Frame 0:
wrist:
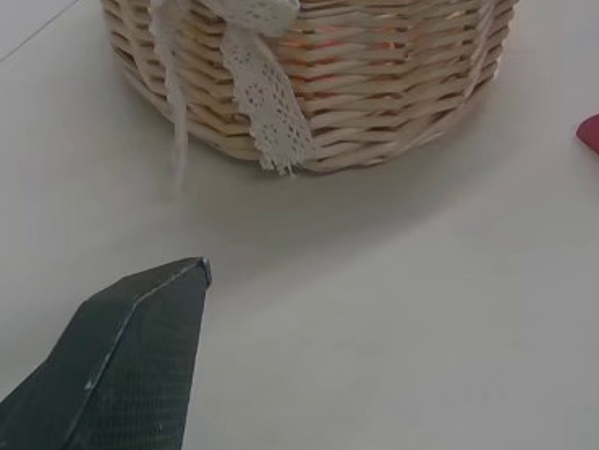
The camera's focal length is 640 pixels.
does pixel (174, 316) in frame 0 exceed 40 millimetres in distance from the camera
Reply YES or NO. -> YES
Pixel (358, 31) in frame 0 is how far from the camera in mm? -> That's 221 millimetres.
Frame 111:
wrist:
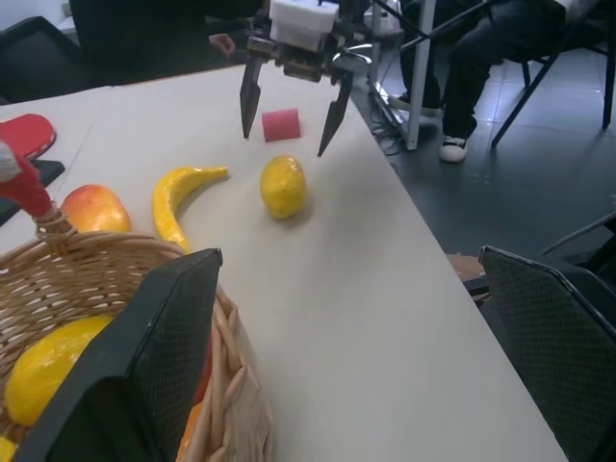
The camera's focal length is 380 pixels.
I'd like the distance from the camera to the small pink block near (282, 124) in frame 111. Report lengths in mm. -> It's 484 millimetres away.
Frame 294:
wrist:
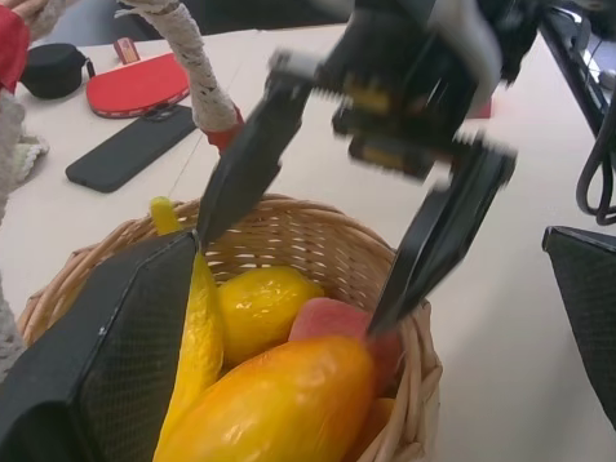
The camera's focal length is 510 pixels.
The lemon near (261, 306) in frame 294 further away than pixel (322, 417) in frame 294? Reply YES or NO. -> YES
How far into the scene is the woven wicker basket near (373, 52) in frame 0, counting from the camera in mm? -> It's about 229 millimetres away.
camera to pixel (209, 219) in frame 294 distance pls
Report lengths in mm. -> Roughly 204 millimetres.
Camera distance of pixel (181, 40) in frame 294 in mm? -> It's 185 millimetres away.
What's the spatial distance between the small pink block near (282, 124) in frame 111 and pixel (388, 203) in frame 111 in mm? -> About 178 millimetres.
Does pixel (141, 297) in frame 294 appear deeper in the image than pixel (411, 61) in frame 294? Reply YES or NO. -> NO
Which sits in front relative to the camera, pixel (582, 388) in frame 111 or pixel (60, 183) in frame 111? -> Pixel (582, 388) in frame 111 is closer to the camera.
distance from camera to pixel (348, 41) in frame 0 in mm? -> Its depth is about 223 millimetres.
